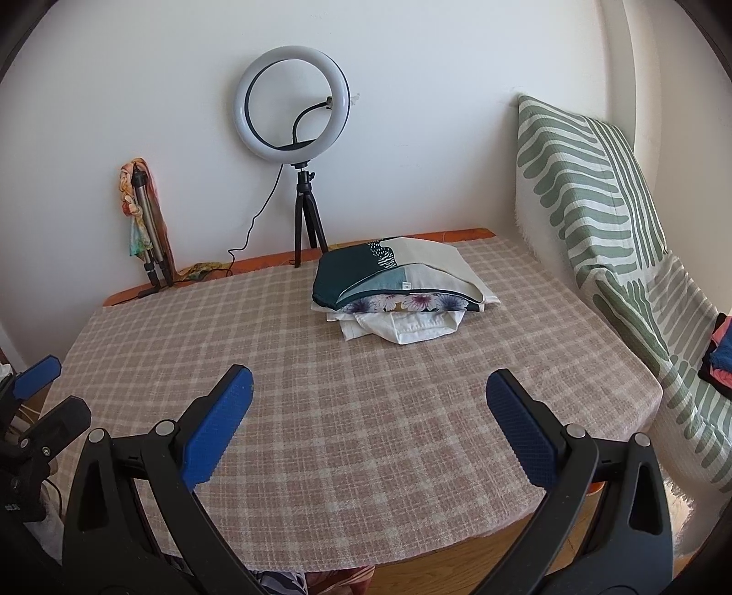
Out of the tablecloth at (366,411) and the striped green cushion at (585,183), closest to the camera is the tablecloth.
From the viewpoint of this photo, the point at (274,209) is 61.7 cm away.
Of the point at (127,326) and the point at (198,364), the one with the larger depth is the point at (127,326).
In this image, the depth of the point at (514,481) is roughly 21.5 cm.
From the lens, the point at (311,342) is about 41.0 cm away.
In the real scene, the tablecloth at (366,411) and the striped green cushion at (585,183) are separated by 69.9 cm, point to point.
The real-world distance between the point at (453,141) and the point at (198,364) is approximately 71.4 cm.
